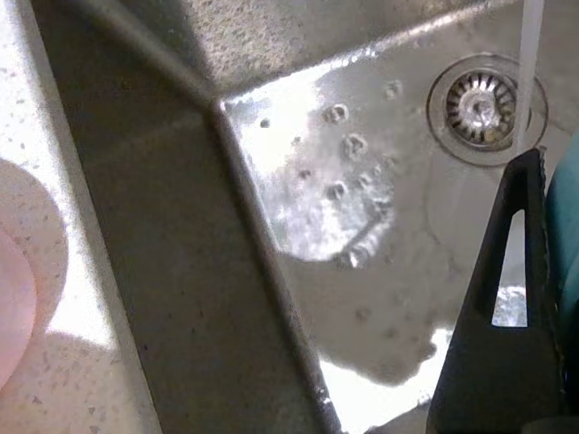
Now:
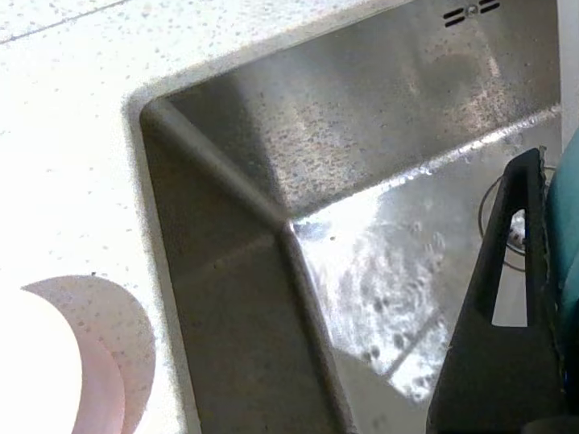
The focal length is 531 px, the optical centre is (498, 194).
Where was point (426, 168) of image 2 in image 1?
[372, 50]
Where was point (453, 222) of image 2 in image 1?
[402, 113]
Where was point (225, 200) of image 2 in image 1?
[142, 73]
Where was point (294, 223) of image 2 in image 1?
[225, 102]
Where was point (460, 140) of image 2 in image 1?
[410, 21]
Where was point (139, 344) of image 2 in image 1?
[47, 229]
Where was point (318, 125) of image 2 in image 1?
out of view
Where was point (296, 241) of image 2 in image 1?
[228, 121]
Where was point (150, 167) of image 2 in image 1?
[41, 26]
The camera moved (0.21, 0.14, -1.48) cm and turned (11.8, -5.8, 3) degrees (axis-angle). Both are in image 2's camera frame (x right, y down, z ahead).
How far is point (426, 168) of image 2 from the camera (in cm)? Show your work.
In image 1: (372, 50)
Lens distortion: small
Without the rotation = (372, 50) rotated by (-11.8, 5.8, -3) degrees = (427, 169)
Shift in x = 427 − 426 = 1 px, too small to triangulate
Depth ≈ 55.7 cm
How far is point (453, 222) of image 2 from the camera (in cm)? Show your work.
In image 1: (402, 113)
Lens distortion: small
Without the rotation = (402, 113) rotated by (-11.8, 5.8, -3) degrees = (456, 227)
Shift in y = 227 − 222 = 5 px, too small to triangulate
Depth ≈ 53.4 cm
